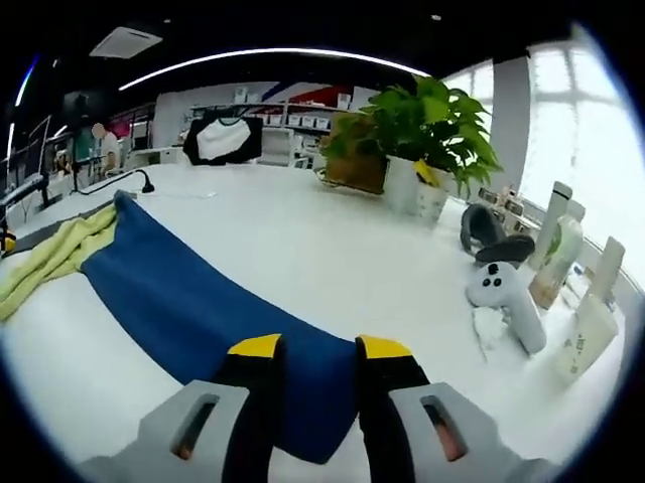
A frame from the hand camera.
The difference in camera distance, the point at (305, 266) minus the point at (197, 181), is -12.1 inches.
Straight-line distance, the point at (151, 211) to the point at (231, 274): 10.4 inches.
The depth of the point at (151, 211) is 11.8 inches.
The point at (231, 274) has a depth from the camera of 7.6 inches.
